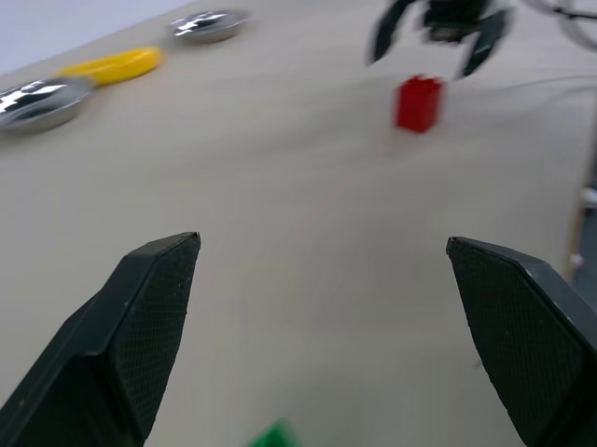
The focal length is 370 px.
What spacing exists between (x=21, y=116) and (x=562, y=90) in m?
0.624

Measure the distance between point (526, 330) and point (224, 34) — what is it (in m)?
0.689

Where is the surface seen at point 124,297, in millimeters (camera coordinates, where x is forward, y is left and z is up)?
(64, 30, -13)

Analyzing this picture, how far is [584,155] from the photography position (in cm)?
29.1

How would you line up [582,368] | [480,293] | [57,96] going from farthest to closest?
[57,96] → [480,293] → [582,368]

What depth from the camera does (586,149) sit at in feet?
0.973

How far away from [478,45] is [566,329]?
0.341m

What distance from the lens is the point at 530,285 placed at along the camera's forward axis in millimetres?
68

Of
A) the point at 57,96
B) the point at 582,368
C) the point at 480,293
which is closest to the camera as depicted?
the point at 582,368

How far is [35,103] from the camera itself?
0.474m

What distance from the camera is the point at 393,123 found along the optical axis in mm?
363

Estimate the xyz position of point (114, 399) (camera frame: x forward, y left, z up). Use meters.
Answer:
(0.060, 0.031, -0.029)

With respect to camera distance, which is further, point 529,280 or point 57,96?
point 57,96

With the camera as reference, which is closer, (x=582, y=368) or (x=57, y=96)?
(x=582, y=368)

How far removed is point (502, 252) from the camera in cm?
8.1

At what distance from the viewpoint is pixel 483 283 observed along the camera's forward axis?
8.4cm

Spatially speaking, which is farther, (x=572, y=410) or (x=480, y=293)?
(x=480, y=293)

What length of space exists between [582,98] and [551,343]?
0.404 metres

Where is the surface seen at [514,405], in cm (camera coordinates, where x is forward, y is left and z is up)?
(7.1, -4.2, -3.5)

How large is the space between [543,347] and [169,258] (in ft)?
0.242

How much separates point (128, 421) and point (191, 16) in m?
0.777

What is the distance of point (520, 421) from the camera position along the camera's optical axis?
0.226ft

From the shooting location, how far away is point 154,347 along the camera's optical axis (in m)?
0.070
